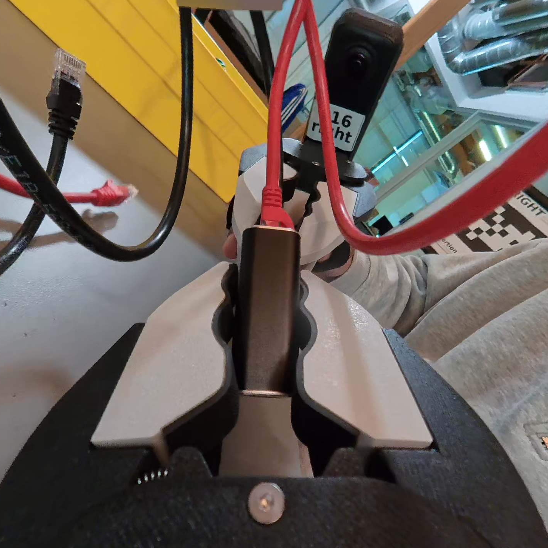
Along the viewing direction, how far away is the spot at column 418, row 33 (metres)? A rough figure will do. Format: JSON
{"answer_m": 2.41}
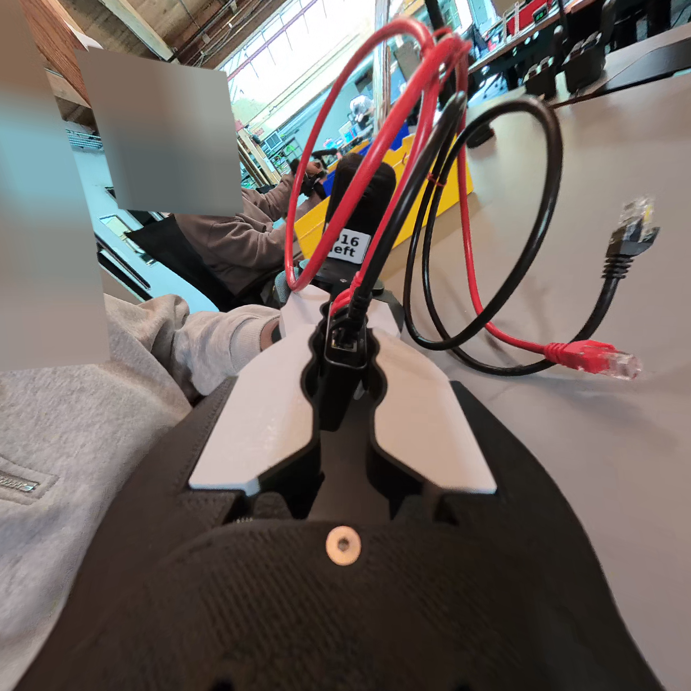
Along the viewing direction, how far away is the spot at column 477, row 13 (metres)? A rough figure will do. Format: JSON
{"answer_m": 4.38}
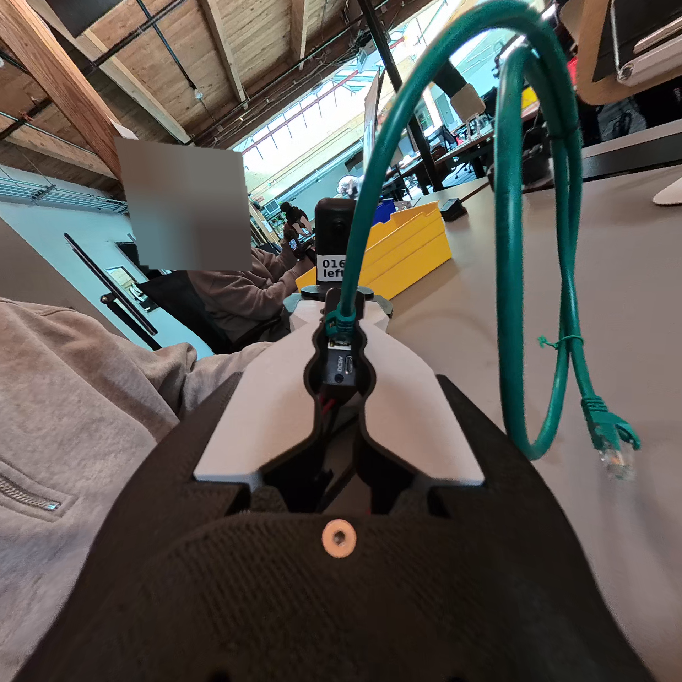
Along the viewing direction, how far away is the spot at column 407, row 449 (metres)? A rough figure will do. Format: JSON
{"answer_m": 0.07}
